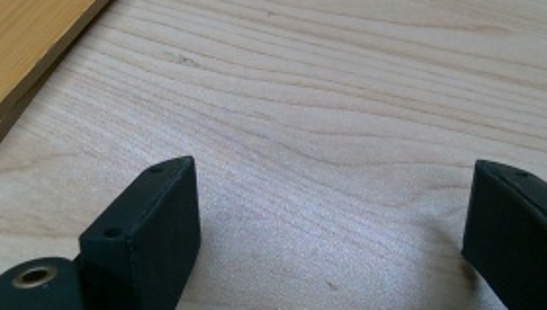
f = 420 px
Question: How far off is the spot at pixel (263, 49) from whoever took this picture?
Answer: Looks like 0.139m.

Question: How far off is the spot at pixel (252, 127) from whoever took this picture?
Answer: Looks like 0.123m.

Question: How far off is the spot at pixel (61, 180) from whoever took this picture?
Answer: Looks like 0.115m.

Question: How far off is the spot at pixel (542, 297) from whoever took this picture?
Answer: Looks like 0.062m.

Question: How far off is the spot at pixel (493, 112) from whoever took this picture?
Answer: Looks like 0.125m.

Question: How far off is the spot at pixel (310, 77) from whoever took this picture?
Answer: Looks like 0.133m.

